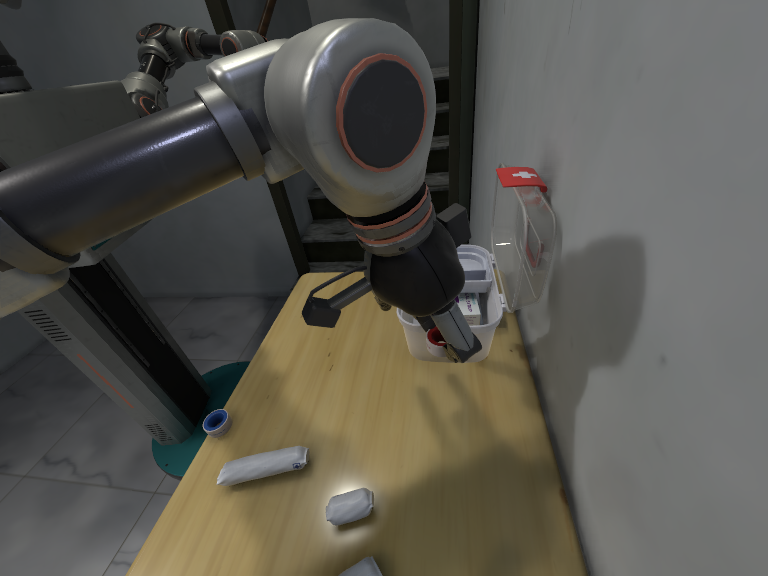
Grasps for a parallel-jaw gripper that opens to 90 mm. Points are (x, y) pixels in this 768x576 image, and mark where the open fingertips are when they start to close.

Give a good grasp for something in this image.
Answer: [[261, 442], [272, 500]]

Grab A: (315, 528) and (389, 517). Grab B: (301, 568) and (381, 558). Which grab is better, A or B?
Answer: A

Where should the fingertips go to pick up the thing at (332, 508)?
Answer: [[349, 487], [355, 536]]

